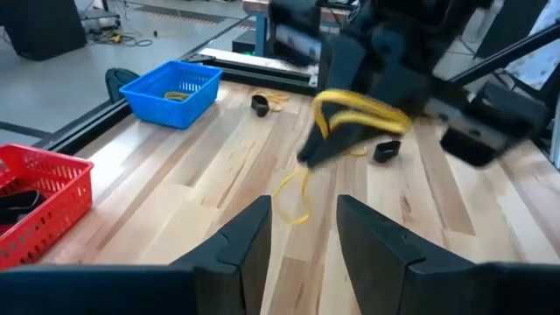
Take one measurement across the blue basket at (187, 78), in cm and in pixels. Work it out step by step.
True size ≈ 14.2 cm
Opposite edges: (127, 84), (213, 101)
Apparent size = √((213 - 127)² + (101 - 84)²) = 88 px
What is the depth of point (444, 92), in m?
0.172
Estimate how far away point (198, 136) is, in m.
0.454
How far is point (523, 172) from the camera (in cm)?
45.1
